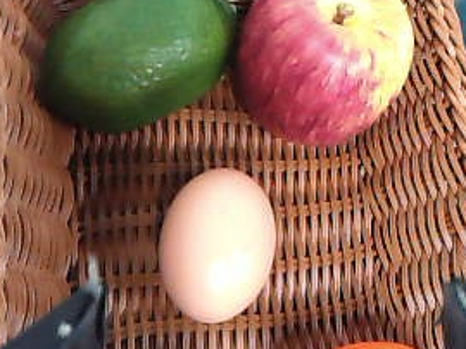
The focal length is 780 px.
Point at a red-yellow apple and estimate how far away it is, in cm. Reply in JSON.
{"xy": [327, 35], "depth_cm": 29.4}
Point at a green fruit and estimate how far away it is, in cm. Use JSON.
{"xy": [144, 49], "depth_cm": 29.0}
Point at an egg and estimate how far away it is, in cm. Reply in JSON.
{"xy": [216, 247], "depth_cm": 28.2}
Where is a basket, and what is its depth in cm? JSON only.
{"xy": [396, 211], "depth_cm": 33.7}
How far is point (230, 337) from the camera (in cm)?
31.1
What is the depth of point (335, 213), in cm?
34.3
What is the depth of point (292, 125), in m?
0.315
